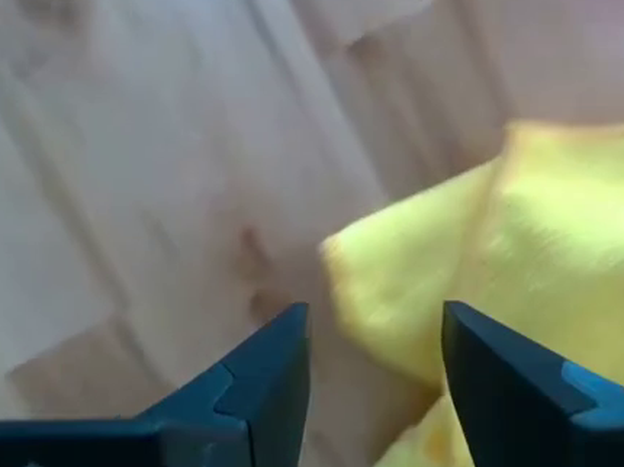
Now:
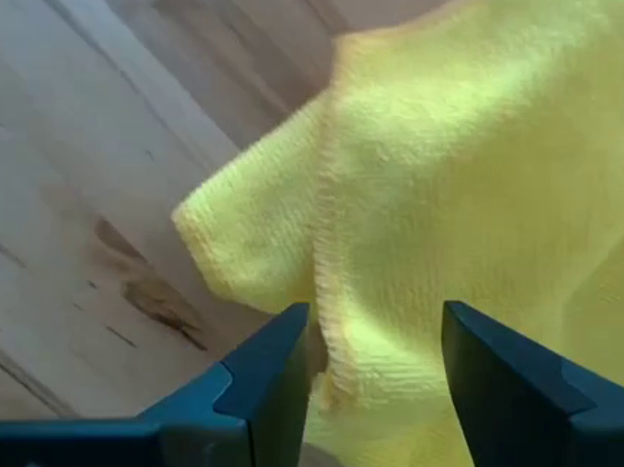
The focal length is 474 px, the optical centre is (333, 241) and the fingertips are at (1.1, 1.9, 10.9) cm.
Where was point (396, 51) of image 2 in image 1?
[571, 153]
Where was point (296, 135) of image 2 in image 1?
[452, 202]
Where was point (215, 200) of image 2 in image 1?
[363, 243]
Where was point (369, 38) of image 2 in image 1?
[544, 132]
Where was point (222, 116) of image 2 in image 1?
[381, 165]
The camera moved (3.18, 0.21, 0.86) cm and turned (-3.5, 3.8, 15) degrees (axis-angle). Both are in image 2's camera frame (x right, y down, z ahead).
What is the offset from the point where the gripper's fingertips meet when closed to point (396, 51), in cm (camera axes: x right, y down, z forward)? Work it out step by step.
Same point in image 1: (571, 153)
Lens distortion: small
Corrected for the turn = (571, 153) rotated by (3.5, -3.8, -15) degrees = (503, 72)
Shift in x = 503 - 396 = 107 px
Pixels from centre = 503 - 333 = 170 px
Depth = (focal length * move right - pixels from centre * move ahead) / shift = (474 * 3.18 - 170 * 0.86) / 107 = (1507.32 - 146.2) / 107 = 1361.12 / 107 = 12.7 cm
Right of the camera = (x - centre x) * depth / focal length = (396 - 333) * 12.7 / 474 = 1.7 cm
Down from the camera = (y - centre y) * depth / focal length = (51 - 241) * 12.7 / 474 = -5.1 cm
Offset = (right, down, depth) - fingertips = (1.7, -5.1, 12.7) - (1.1, 1.9, 10.9) = (0.6, -7.0, 1.8) cm
Would closing now pinch that exact spot? no
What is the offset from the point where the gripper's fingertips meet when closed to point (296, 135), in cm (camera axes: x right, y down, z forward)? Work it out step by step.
Same point in image 1: (452, 202)
Lens distortion: small
Corrected for the turn = (452, 202) rotated by (3.5, -3.8, -15) degrees = (403, 148)
Shift in x = 403 - 296 = 107 px
Pixels from centre = 403 - 333 = 70 px
Depth = (focal length * move right - pixels from centre * move ahead) / shift = (474 * 3.18 - 70 * 0.86) / 107 = (1507.32 - 60.2) / 107 = 1447.12 / 107 = 13.5 cm
Right of the camera = (x - centre x) * depth / focal length = (296 - 333) * 13.5 / 474 = -1.1 cm
Down from the camera = (y - centre y) * depth / focal length = (135 - 241) * 13.5 / 474 = -3.0 cm
Offset = (right, down, depth) - fingertips = (-1.1, -3.0, 13.5) - (1.1, 1.9, 10.9) = (-2.2, -4.9, 2.6) cm
Would closing now pinch that exact spot? no
